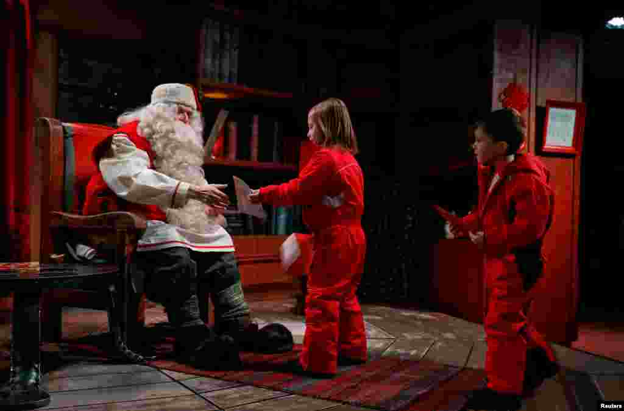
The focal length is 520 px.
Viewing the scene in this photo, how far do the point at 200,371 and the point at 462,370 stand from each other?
1.03 metres

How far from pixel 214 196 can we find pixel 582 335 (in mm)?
2516

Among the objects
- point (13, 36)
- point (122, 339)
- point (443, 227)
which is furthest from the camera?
point (443, 227)

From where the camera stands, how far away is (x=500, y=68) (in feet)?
10.2

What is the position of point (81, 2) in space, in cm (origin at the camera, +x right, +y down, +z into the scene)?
(-154, -136, 348)

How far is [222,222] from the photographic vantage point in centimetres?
242

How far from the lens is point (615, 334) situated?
10.7 feet

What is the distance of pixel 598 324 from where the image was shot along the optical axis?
358cm

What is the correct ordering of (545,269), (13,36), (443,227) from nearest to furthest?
(545,269)
(13,36)
(443,227)

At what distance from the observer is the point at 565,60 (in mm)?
3178

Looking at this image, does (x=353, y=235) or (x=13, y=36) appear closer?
(x=353, y=235)

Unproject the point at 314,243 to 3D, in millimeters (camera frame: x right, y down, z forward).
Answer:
(9, 150, 2082)

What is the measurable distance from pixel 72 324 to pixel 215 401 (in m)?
1.60

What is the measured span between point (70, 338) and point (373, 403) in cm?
159

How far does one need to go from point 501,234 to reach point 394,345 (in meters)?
1.01

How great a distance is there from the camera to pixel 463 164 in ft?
10.9

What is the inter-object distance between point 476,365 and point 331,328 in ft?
2.24

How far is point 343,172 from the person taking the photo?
2037mm

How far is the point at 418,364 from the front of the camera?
7.05ft

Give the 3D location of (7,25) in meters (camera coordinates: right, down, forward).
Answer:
(-1.72, -1.01, 2.94)

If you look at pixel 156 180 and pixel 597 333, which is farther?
pixel 597 333

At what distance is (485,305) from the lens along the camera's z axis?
6.12 feet
